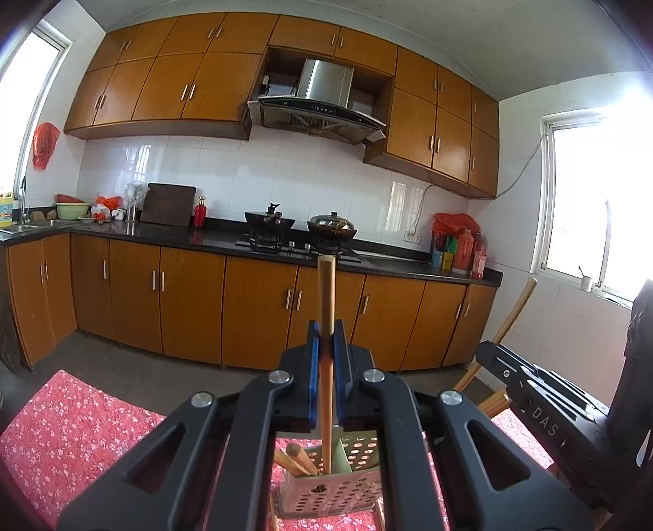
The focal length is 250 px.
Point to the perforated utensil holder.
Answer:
(327, 492)

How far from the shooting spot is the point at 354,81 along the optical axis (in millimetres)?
1550

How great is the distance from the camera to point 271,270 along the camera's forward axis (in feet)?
4.170

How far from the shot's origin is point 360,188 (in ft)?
6.083

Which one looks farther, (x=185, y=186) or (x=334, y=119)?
(x=185, y=186)

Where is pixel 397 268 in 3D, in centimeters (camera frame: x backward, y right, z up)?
(-153.5, 45.3, -1.2)

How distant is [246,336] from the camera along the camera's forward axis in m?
1.325

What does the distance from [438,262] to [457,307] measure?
0.450 metres

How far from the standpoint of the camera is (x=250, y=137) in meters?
1.612

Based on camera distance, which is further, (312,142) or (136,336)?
(312,142)

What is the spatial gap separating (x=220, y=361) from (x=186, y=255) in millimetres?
656

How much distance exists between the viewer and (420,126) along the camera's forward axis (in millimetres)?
1473

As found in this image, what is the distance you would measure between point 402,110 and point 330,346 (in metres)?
1.796

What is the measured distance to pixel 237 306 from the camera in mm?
1274

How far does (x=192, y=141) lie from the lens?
4.984 ft

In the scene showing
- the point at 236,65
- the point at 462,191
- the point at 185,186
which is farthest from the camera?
the point at 462,191

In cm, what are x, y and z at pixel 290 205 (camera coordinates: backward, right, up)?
(-177.3, -25.5, 44.2)

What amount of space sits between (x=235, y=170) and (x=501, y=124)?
91.44 inches

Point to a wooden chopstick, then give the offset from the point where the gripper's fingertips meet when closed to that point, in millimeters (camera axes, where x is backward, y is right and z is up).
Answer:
(327, 311), offset (27, 1, 16)
